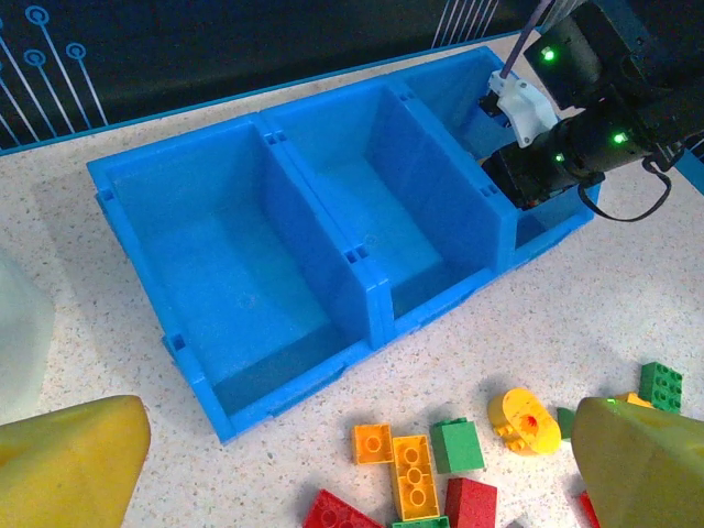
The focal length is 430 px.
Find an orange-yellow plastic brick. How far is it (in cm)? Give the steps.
Location: (526, 428)
Endpoints: (504, 441), (543, 408)
Size in pixels = sqrt((543 - 504)^2 + (441 - 408)^2) = 51 px
Actual size ≈ 4.8 cm
Depth = focal length * actual size / size in pixels = 430 * 4.8 / 51 = 40.5 cm
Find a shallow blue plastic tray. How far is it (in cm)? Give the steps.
Location: (299, 233)
Endpoints: (276, 107), (408, 331)
Size in pixels = sqrt((408 - 276)^2 + (331 - 107)^2) = 260 px
Actual size ≈ 24.3 cm
Depth = focal length * actual size / size in pixels = 430 * 24.3 / 260 = 40.2 cm
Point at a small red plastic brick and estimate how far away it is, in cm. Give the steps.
Location: (470, 503)
Endpoints: (446, 502), (495, 505)
Size in pixels = sqrt((495 - 446)^2 + (505 - 502)^2) = 49 px
Actual size ≈ 4.0 cm
Depth = focal length * actual size / size in pixels = 430 * 4.0 / 49 = 35.1 cm
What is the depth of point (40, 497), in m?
0.064
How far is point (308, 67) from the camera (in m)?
0.605
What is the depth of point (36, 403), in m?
0.351
